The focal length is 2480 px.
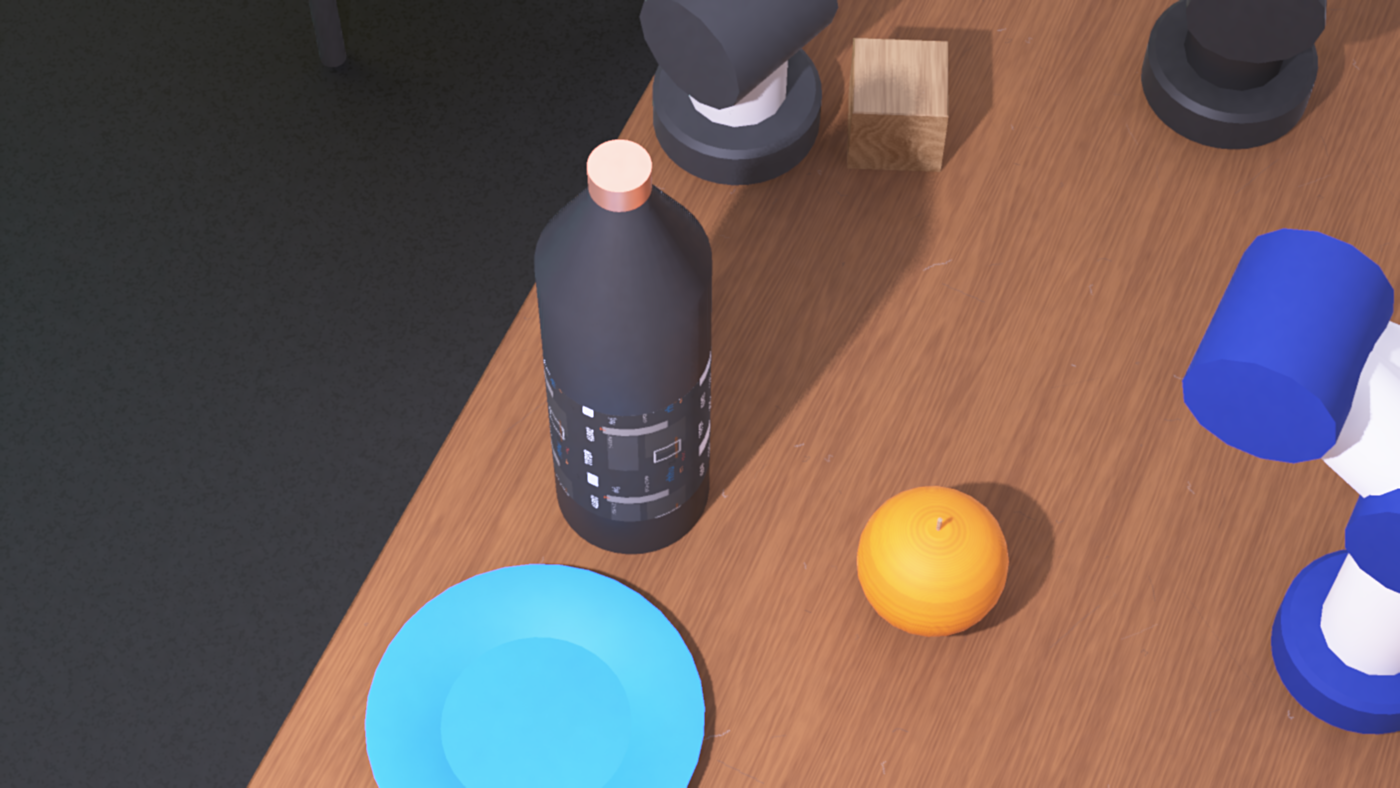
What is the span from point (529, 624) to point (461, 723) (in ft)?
0.222

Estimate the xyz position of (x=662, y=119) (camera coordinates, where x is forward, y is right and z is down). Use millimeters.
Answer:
(1517, -23, -168)

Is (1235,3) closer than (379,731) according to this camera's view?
No

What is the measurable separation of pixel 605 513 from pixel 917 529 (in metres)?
0.173

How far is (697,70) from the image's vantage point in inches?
57.29

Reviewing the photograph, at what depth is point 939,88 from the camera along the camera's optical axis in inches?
58.98

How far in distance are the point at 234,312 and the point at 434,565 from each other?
45.01 inches

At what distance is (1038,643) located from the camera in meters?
1.373

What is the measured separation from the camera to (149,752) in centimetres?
223.9

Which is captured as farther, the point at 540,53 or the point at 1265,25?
the point at 540,53

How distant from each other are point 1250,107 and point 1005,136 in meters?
0.150

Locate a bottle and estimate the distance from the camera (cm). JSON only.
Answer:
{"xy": [627, 356], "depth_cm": 121.8}

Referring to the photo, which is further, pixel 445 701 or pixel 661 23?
pixel 661 23

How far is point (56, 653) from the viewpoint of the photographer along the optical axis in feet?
7.508

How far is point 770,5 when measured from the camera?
1.430 m

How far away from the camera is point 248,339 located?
2.464 meters

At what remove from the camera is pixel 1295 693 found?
134.8 cm

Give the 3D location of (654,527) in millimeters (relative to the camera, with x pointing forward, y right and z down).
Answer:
(1376, -25, 74)
